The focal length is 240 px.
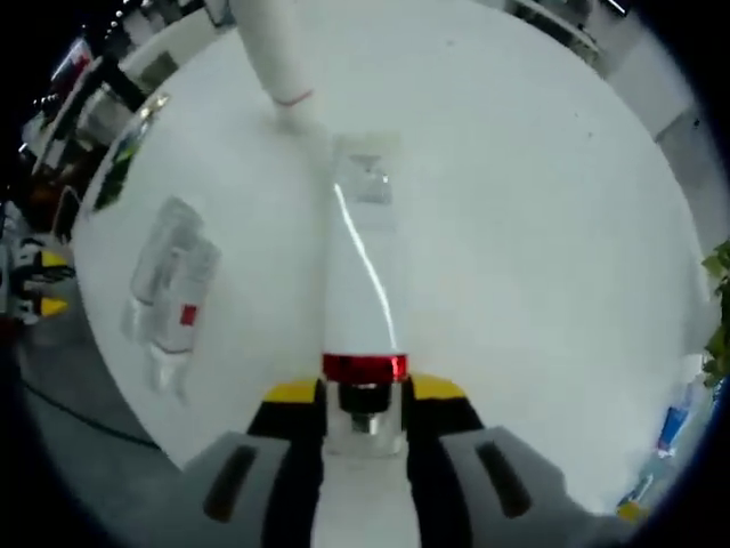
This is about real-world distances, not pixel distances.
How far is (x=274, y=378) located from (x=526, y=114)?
332 millimetres

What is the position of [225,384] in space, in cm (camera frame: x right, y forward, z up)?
(-9.9, 13.4, -7.9)

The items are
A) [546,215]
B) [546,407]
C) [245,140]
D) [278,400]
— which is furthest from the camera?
[245,140]

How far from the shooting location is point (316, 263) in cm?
14.6

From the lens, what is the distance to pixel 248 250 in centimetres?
15.0

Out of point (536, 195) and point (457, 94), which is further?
point (457, 94)

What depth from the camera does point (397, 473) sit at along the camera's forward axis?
12.0 cm

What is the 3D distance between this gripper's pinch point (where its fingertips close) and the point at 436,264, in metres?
0.070

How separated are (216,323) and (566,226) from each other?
0.284 metres

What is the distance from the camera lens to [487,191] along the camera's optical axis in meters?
0.152

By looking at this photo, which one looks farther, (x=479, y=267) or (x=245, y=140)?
(x=245, y=140)

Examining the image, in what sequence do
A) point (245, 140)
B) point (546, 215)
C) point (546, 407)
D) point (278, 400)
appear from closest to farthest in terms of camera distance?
1. point (278, 400)
2. point (546, 407)
3. point (546, 215)
4. point (245, 140)

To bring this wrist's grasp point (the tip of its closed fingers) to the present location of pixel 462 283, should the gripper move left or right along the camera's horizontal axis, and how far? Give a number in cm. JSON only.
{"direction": "right", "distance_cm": 4.9}

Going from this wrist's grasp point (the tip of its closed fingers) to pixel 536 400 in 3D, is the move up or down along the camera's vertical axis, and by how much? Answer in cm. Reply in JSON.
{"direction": "down", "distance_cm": 3.9}

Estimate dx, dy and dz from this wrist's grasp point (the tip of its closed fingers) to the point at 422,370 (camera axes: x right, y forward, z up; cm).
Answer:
(2.3, 0.6, -0.4)

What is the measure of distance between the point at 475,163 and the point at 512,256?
7.6 centimetres

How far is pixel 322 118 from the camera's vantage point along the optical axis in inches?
6.66

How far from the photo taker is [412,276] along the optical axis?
0.470ft

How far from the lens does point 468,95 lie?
0.173 m

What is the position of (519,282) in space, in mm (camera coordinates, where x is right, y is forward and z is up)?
(106, 140, -7)

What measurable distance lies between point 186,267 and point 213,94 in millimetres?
246

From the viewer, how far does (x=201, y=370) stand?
136 mm

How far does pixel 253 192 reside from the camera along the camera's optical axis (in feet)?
0.518

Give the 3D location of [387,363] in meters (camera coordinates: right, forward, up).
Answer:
(0.009, 0.092, -0.037)

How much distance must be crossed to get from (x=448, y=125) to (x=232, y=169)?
0.185 m

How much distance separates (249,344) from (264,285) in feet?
0.132

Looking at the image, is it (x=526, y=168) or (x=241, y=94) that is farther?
(x=241, y=94)
